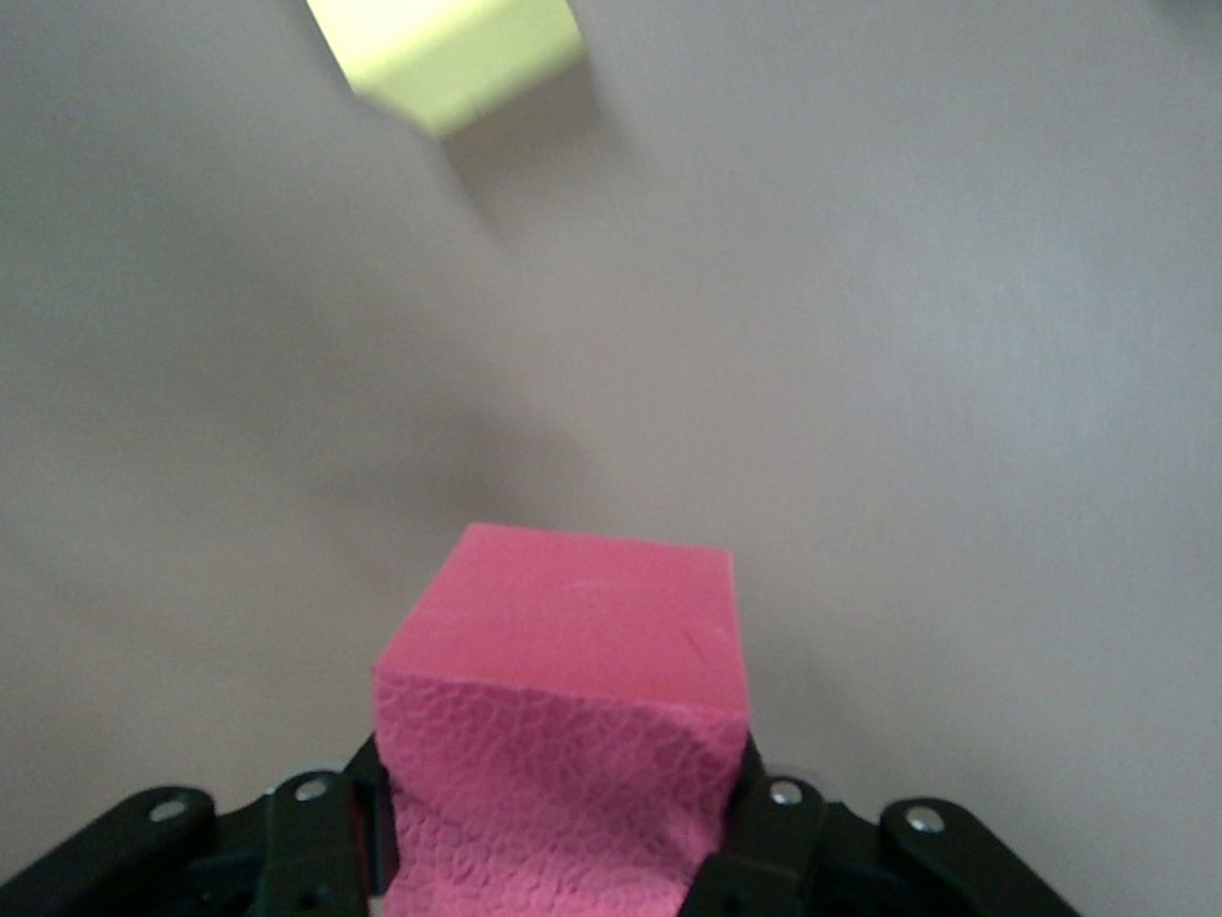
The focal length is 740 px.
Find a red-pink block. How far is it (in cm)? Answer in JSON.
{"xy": [562, 679], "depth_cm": 11.6}
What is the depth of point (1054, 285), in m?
0.242
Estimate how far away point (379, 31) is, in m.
0.185
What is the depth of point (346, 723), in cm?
31.6
